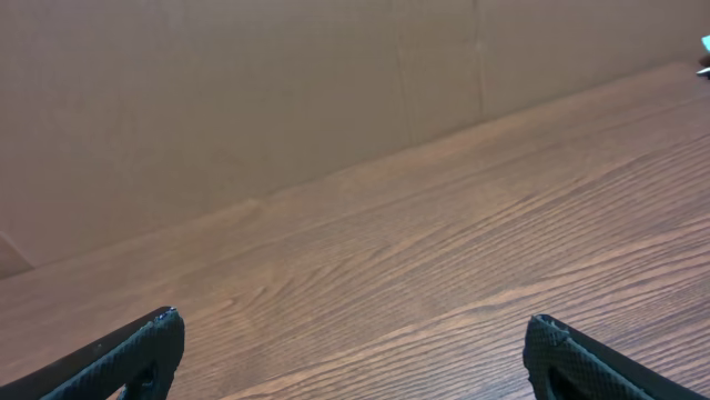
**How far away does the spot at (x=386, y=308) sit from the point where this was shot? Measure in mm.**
Approx. 332 millimetres.

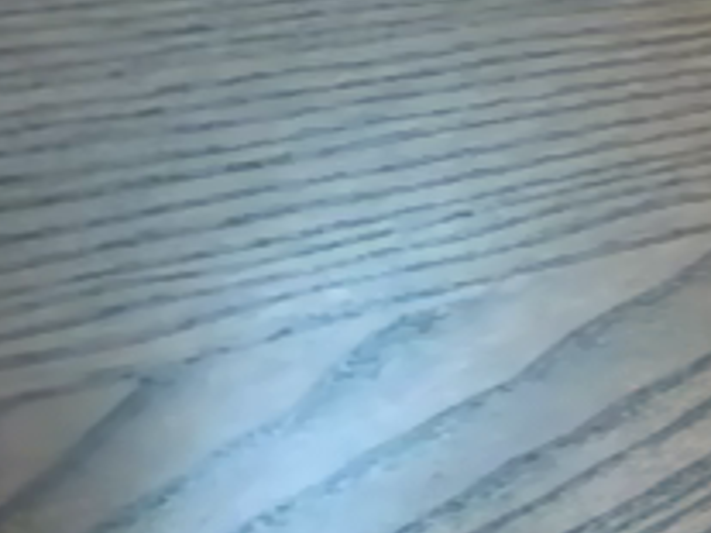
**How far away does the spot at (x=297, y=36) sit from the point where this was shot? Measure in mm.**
Approx. 234 millimetres.

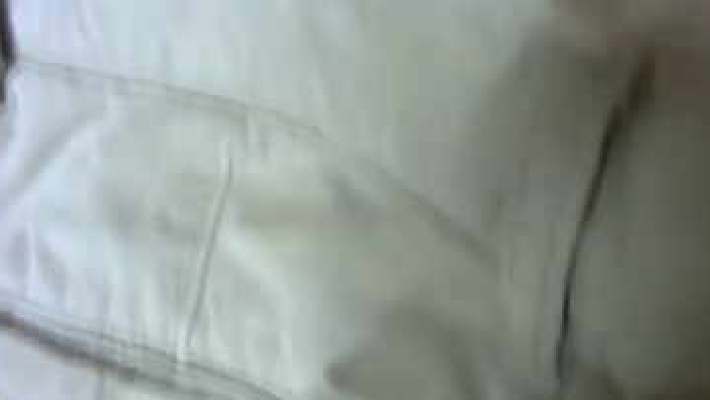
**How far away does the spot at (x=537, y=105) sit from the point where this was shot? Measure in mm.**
Approx. 108 millimetres.

